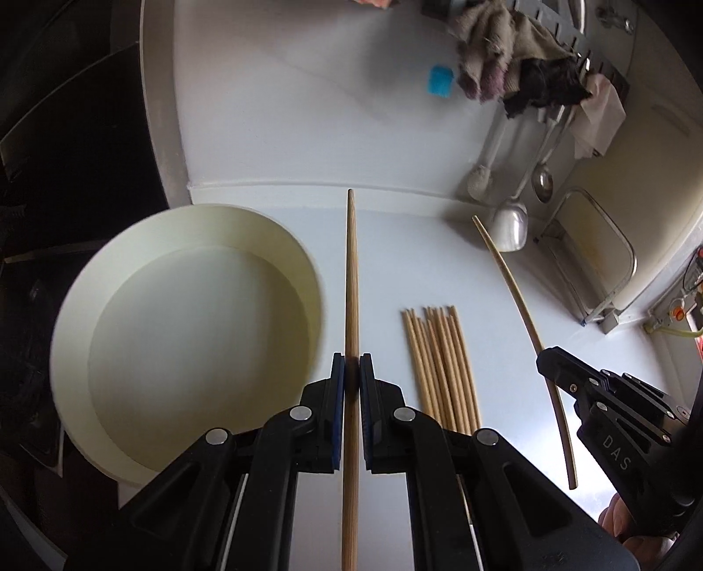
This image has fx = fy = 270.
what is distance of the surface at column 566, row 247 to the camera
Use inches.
about 17.7 inches
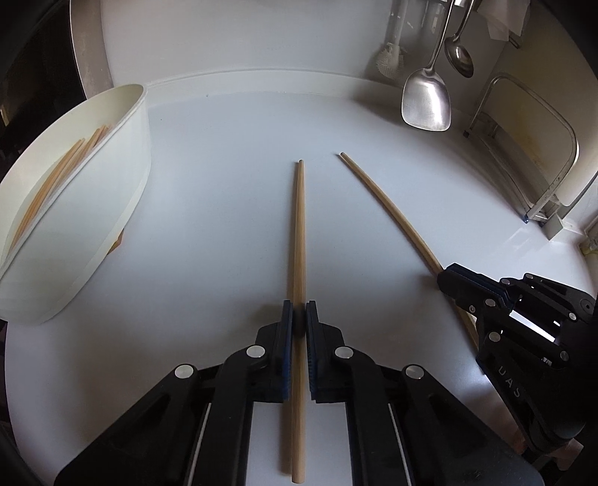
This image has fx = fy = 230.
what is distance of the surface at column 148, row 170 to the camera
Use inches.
about 6.5 inches
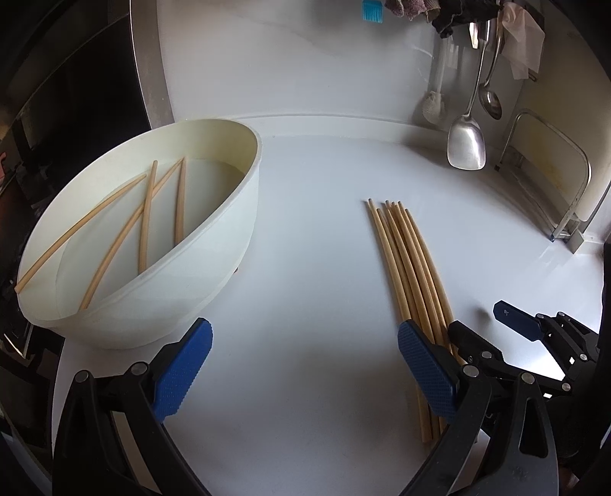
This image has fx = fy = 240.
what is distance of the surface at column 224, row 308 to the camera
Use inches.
about 6.7 inches
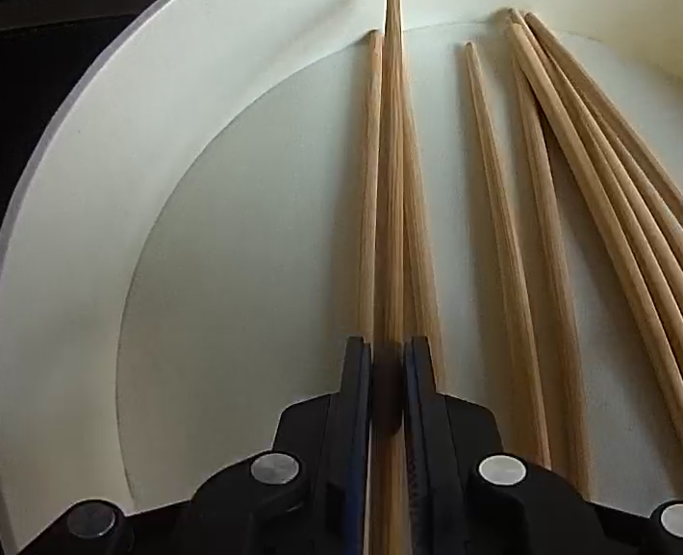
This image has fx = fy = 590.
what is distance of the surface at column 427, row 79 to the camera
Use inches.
about 8.0 inches
